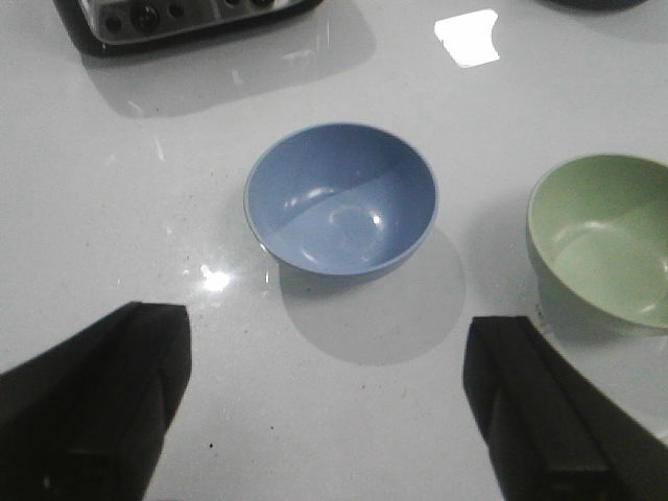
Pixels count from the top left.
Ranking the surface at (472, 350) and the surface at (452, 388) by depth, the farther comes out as the surface at (452, 388).
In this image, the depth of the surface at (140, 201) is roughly 0.424 m.
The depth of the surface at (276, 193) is 0.388 m.
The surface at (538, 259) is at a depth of 0.318 m.
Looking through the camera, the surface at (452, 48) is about 0.522 m away.
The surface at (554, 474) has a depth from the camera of 0.069 m.
